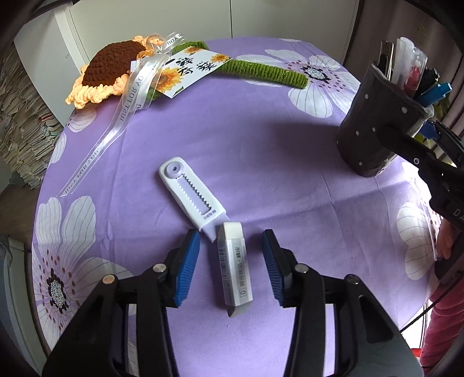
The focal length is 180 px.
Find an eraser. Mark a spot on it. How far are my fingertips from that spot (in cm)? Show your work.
Where the fingertips would meet: at (232, 235), depth ≈ 13.1 cm
Eraser: at (234, 268), depth ≈ 10.1 cm
Forward = object depth - fingertip depth = 10.1 - 13.1 = -3.0 cm
Right of the fingertips ≈ 0.1 cm
Down from the fingertips ≈ 1.3 cm
Distance = sqrt(forward^2 + right^2 + down^2) = sqrt((-3.0)^2 + 0.1^2 + 1.3^2) = 3.3 cm
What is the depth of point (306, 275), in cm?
6.9
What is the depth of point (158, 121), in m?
0.183
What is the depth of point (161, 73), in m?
0.186
